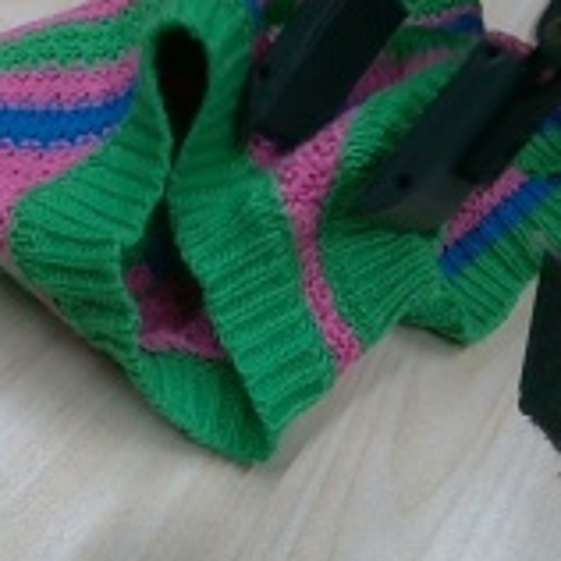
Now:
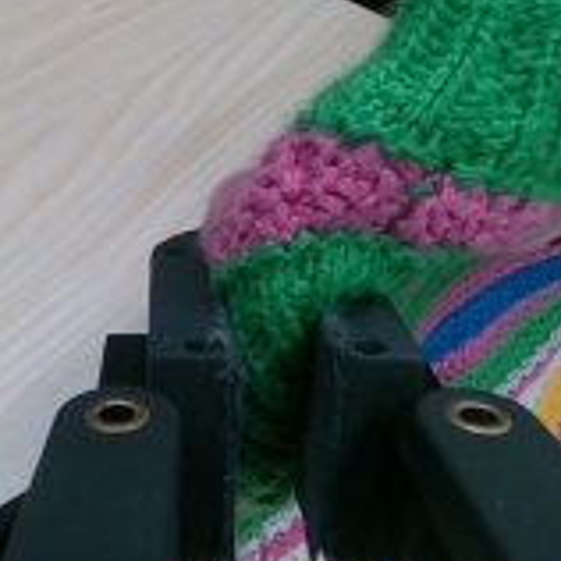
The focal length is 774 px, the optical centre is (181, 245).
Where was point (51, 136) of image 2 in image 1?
out of view
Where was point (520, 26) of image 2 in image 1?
moved
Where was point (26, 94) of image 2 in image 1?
out of view
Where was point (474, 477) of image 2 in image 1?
on the gripper
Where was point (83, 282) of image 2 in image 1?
out of view
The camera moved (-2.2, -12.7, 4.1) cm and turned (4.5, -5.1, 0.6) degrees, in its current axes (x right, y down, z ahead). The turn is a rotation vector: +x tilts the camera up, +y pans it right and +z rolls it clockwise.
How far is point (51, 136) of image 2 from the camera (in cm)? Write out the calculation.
In image 1: out of view, so can't triangulate
Depth ≈ 32.3 cm
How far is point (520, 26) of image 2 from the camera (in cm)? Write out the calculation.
In image 1: it moved, so can't triangulate
Depth ≈ 8.6 cm
